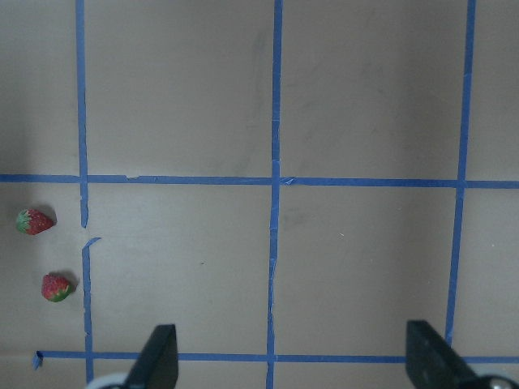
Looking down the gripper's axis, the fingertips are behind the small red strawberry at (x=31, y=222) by 29.5 cm.
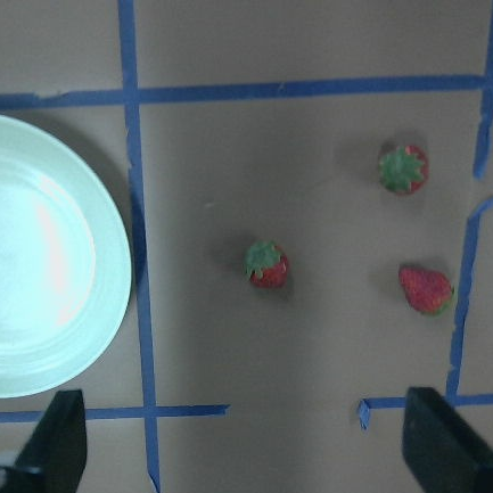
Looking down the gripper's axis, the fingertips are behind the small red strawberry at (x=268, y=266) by 21.6 cm.
